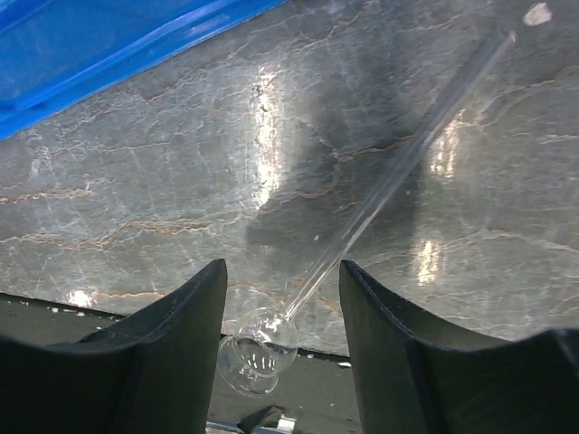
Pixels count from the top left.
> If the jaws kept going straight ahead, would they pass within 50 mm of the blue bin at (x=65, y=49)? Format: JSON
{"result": false}
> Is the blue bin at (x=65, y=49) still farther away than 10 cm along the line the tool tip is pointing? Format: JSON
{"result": false}
